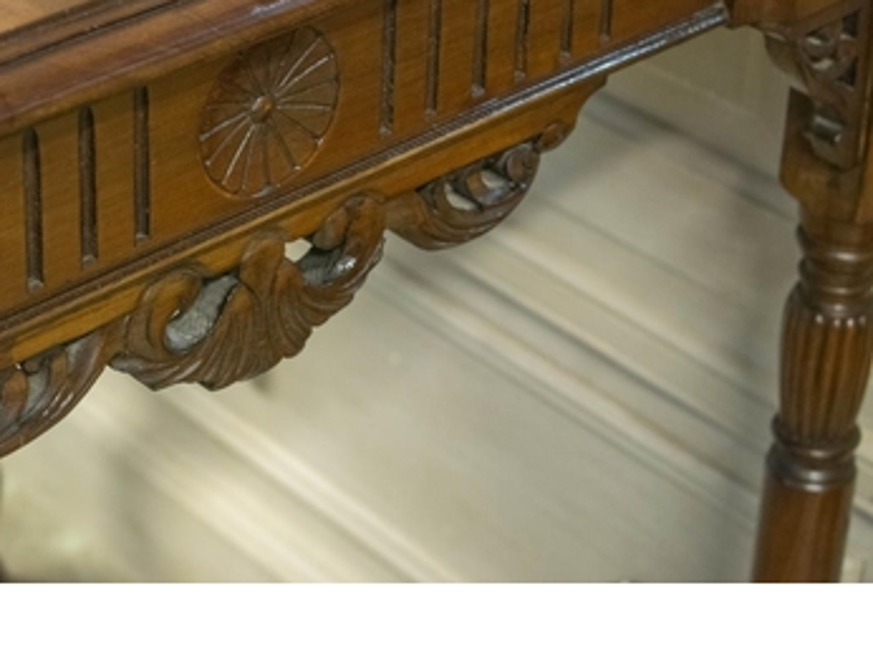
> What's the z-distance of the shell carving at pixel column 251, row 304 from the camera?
About 1.5 meters
